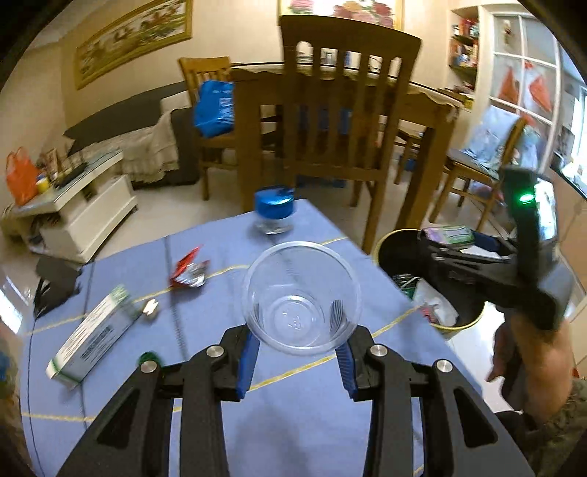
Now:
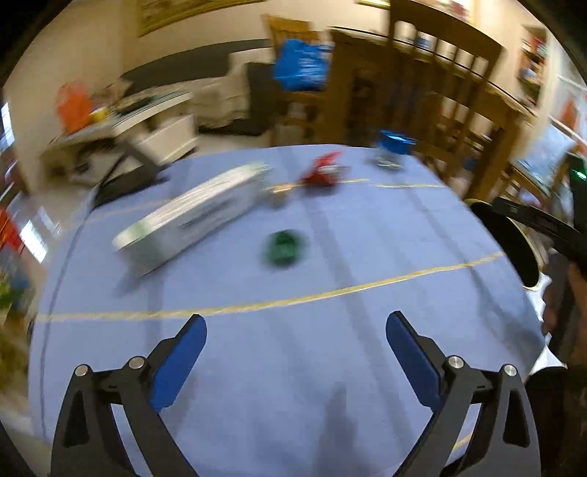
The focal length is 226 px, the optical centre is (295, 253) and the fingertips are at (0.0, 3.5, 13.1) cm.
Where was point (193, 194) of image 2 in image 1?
[82, 329]
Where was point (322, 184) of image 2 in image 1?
[186, 285]
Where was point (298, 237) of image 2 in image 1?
[157, 358]
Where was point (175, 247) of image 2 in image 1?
[84, 370]
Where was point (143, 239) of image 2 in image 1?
[59, 371]
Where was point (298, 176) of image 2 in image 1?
[168, 280]
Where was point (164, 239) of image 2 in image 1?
[74, 368]
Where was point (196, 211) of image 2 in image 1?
[84, 345]
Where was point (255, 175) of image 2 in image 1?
[118, 304]
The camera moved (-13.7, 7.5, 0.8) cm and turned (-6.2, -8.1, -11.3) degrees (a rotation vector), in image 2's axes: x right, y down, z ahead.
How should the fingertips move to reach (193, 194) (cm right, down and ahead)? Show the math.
Match in image 1: (82, 329)
Lens distortion: too large to triangulate
Depth by eye ≈ 18.4 cm
Right of the camera ≈ -9.2 cm
Down from the camera ≈ -5.3 cm
From the fingertips = (right, down, depth) - fingertips = (-9.2, -5.3, 18.4) - (0.0, 3.5, 13.1) = (-9.2, -8.8, 5.3) cm
Would the fingertips close on that exact spot? no
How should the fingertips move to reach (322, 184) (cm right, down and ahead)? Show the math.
Match in image 1: (186, 285)
Lens distortion: too large to triangulate
Depth by eye ≈ 27.3 cm
Right of the camera ≈ 3.4 cm
Down from the camera ≈ -8.7 cm
From the fingertips = (right, down, depth) - fingertips = (3.4, -8.7, 27.3) - (0.0, 3.5, 13.1) = (3.4, -12.2, 14.2) cm
Would the fingertips close on that exact spot? no
